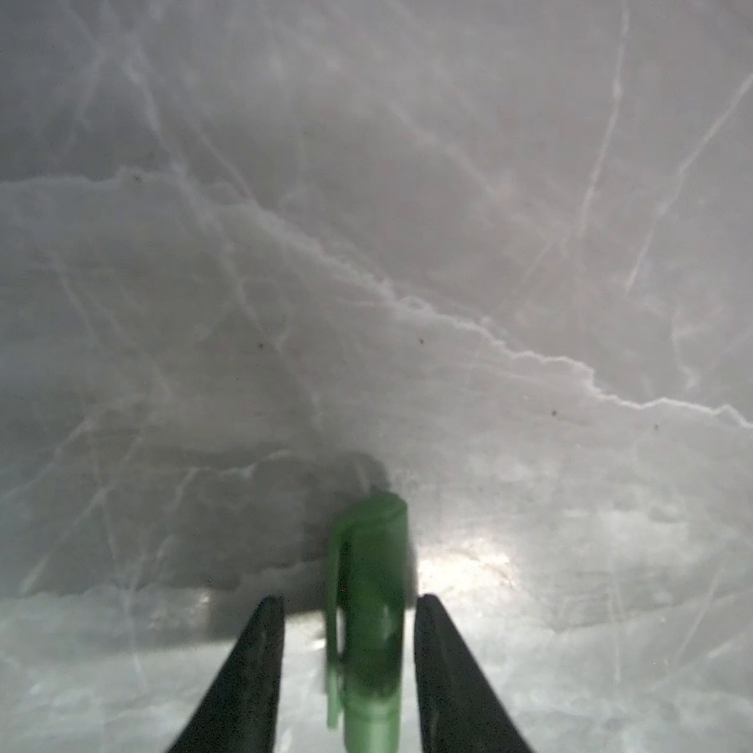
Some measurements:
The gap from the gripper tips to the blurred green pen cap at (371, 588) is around 1.3 centimeters.
